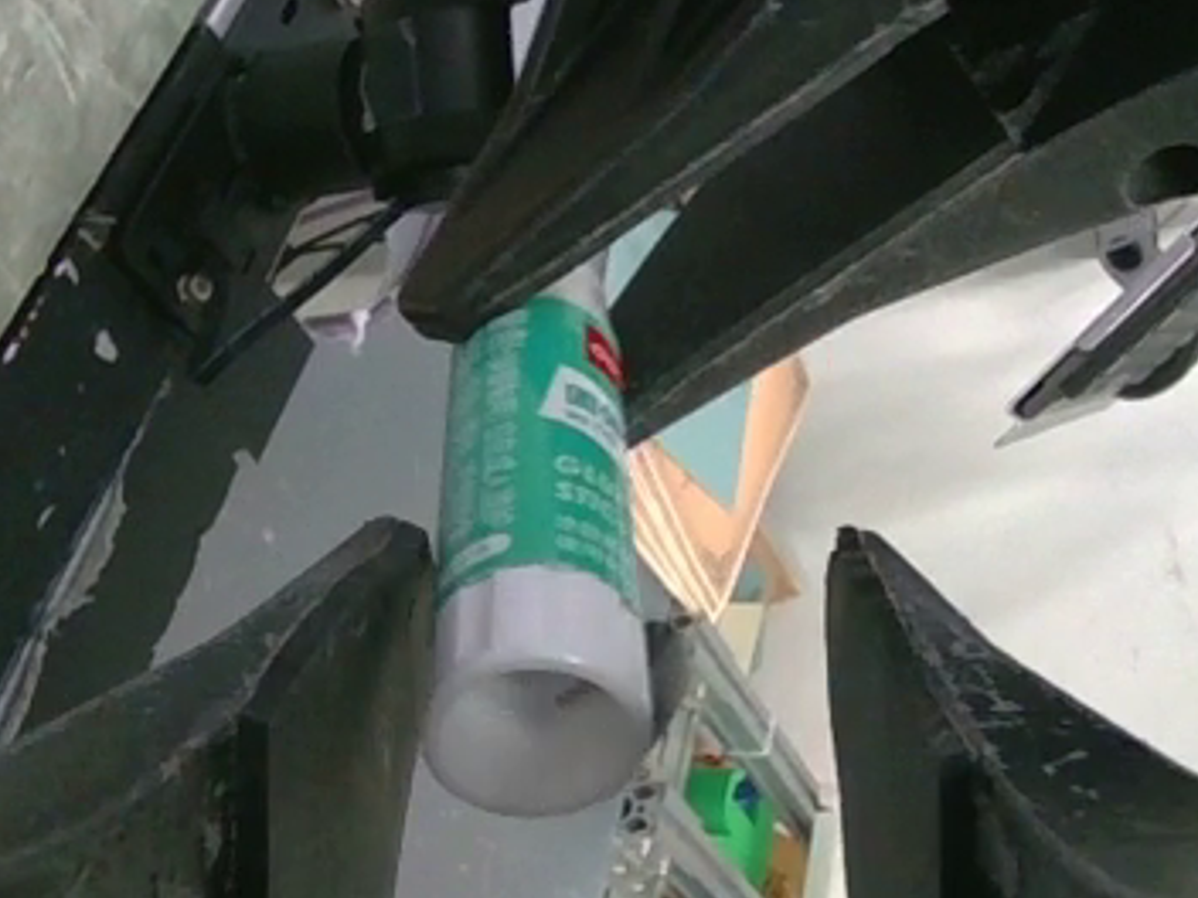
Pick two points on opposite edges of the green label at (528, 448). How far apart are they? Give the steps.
True size ≈ 1.7 cm
Edges: (452, 446), (625, 451)
Size in the image = √((625 - 452)² + (451 - 446)²) = 173 px
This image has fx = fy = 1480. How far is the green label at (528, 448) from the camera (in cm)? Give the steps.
Depth = focal length · true size / size in the image = 1480 · 1.7 / 173 = 14.5 cm
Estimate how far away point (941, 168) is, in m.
0.17
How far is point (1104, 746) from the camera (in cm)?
9.0
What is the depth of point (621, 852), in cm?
88.3
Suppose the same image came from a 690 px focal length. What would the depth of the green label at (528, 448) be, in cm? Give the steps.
Depth = focal length · true size / size in the image = 690 · 1.7 / 173 = 6.8 cm
